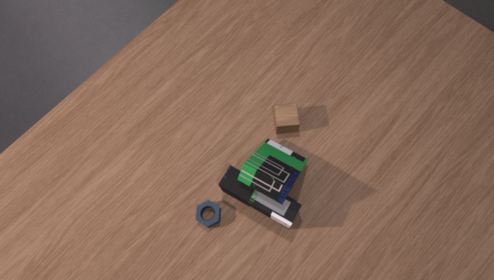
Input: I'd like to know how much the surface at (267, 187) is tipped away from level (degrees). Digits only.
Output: 44
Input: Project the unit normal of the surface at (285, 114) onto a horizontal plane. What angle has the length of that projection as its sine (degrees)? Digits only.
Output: 0
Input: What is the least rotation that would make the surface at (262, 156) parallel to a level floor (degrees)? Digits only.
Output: 46
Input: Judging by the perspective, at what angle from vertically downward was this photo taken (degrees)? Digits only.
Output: 19
